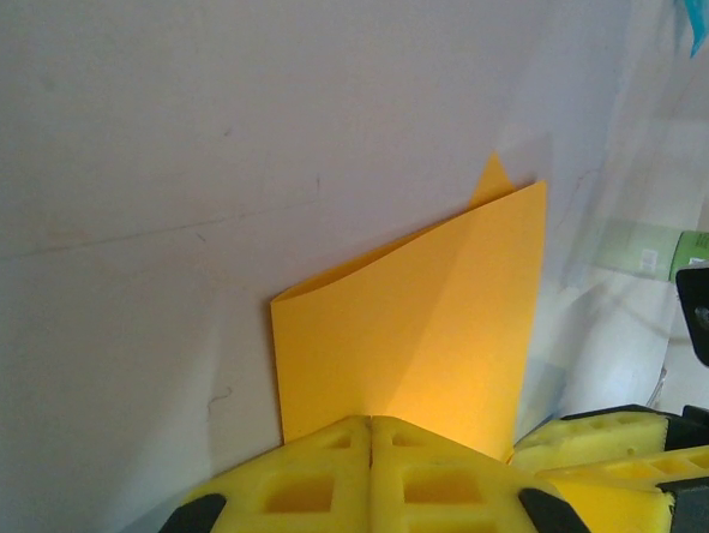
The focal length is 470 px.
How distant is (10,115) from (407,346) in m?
0.077

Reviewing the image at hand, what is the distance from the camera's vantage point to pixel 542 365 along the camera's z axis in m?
0.181

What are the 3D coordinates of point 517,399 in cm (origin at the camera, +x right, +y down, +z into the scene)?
(5.7, 4.6, 16.4)

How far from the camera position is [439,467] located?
0.234 feet

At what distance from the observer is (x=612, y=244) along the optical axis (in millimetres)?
223

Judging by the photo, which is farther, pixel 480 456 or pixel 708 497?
pixel 708 497

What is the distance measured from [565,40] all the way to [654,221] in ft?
0.705

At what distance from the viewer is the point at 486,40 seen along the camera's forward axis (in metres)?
0.098

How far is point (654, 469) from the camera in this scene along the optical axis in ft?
0.460

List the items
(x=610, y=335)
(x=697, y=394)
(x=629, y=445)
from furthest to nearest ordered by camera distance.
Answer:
(x=697, y=394) → (x=610, y=335) → (x=629, y=445)

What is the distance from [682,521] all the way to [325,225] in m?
0.127

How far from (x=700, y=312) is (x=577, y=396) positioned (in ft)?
0.252

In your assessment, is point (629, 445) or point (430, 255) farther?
point (629, 445)

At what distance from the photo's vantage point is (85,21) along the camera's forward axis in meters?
0.045

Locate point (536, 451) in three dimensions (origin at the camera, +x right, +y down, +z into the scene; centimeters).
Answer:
(6.8, 6.9, 17.3)

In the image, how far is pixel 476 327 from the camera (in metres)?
0.124

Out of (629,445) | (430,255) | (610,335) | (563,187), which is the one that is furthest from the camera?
(610,335)

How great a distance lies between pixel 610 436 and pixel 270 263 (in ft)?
0.536

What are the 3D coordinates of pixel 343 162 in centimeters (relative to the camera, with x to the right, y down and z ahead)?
(-0.2, -1.7, 7.6)

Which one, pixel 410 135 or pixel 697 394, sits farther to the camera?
pixel 697 394

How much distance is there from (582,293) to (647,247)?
5.03 inches

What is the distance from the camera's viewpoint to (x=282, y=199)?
0.068 metres

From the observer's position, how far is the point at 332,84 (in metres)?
0.070
